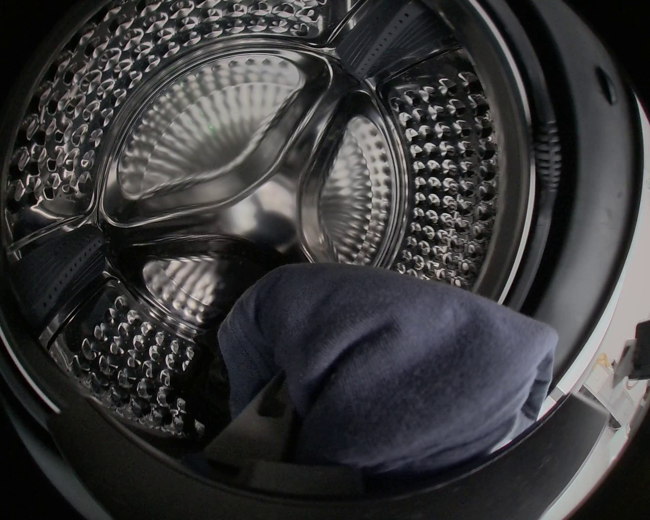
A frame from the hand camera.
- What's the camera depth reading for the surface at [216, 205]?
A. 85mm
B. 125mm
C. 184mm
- C
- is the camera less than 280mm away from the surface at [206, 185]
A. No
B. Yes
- B
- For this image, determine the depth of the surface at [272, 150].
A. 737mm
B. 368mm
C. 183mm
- C
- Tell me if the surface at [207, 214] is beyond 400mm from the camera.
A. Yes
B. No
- B
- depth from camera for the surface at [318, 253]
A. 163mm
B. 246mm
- B
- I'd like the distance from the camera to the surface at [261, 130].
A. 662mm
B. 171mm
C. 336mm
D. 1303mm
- B
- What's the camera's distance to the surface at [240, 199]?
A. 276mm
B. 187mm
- B
